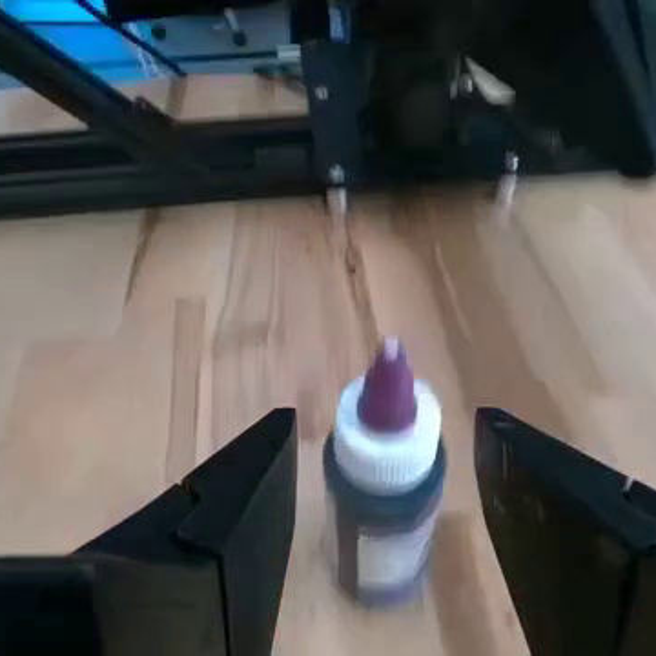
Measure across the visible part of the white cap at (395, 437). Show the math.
Actual span ≈ 2.6 cm
Edges: (333, 434), (437, 440)
Apparent span = √((437 - 333)² + (440 - 434)²) = 104 px
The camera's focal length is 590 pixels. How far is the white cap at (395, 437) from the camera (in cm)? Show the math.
Depth = focal length · actual span / apparent span = 590 · 2.6 / 104 = 14.8 cm
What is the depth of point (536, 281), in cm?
31.7
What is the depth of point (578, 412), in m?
0.260
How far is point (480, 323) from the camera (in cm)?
29.7
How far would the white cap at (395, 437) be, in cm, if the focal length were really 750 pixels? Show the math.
Depth = focal length · actual span / apparent span = 750 · 2.6 / 104 = 18.8 cm
